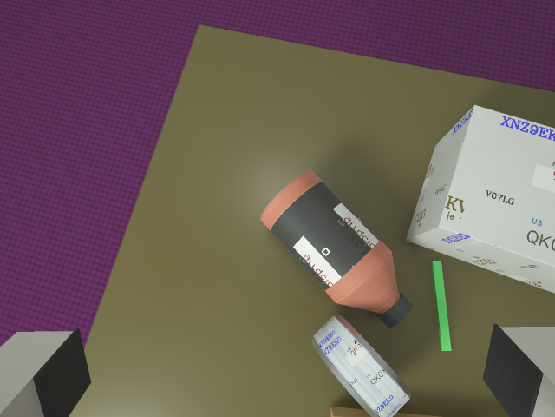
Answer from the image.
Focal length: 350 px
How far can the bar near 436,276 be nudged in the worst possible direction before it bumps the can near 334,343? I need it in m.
0.055 m

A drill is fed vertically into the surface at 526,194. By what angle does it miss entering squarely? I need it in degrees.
0°

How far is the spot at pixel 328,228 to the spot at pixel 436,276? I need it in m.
0.133 m

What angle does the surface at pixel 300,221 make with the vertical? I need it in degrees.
72°

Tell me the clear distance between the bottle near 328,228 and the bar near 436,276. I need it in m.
0.041 m

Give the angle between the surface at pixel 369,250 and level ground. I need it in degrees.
27°

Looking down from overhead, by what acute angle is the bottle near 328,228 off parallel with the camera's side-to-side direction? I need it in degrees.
48°

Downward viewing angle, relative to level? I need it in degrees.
77°

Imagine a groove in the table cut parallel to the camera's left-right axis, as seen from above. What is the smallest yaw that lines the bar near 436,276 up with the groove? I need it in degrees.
89°

